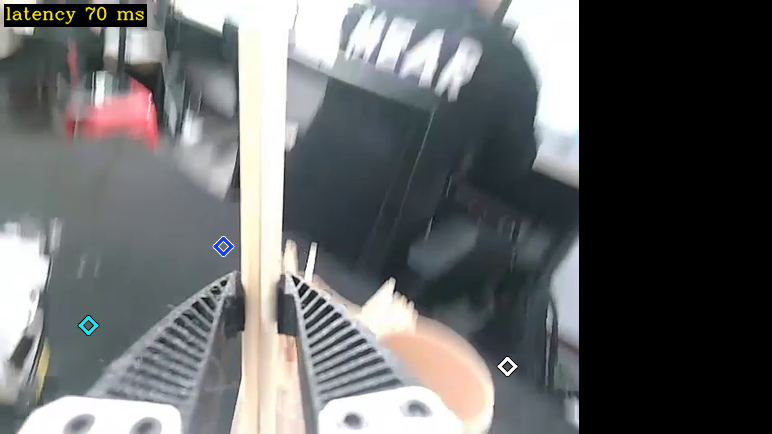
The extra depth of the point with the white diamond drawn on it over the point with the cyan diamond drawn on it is 68 mm.
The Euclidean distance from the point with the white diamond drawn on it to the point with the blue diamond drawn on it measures 373 mm.
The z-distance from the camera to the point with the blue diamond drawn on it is 551 mm.
